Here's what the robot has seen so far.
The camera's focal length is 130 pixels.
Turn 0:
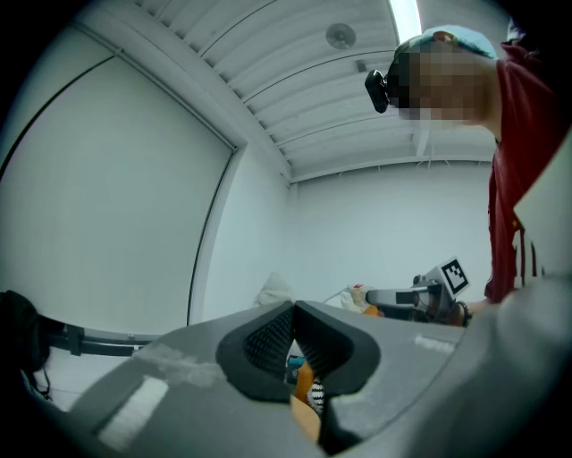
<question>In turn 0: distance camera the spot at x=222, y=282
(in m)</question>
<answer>0.98 m</answer>
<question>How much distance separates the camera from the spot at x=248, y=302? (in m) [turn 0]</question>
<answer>1.19 m</answer>
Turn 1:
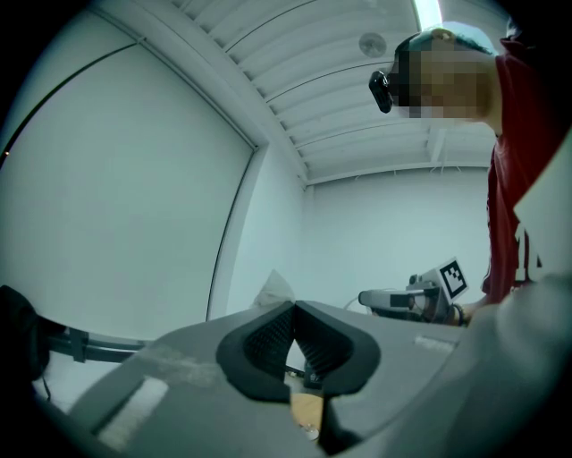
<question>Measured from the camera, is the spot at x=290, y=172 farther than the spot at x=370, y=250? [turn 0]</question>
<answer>Yes</answer>
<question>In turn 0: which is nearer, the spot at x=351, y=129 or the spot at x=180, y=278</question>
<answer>The spot at x=180, y=278</answer>
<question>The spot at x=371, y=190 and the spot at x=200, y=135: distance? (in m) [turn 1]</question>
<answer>2.04 m</answer>
